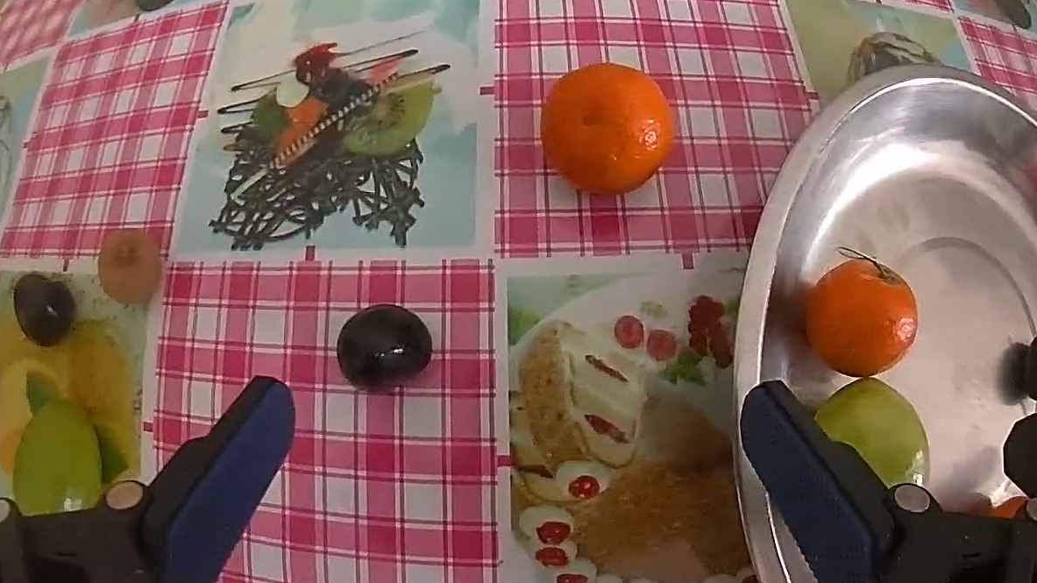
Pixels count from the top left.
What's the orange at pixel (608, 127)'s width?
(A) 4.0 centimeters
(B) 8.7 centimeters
A
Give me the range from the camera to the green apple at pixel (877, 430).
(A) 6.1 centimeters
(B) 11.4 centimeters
B
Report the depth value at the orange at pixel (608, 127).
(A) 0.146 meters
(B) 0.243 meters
A
